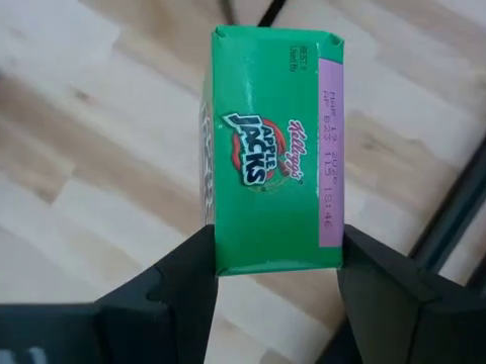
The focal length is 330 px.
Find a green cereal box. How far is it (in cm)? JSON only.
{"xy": [272, 97], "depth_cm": 8.9}
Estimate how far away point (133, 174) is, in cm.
29.8
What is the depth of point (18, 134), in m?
0.306
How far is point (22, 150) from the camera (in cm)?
30.6
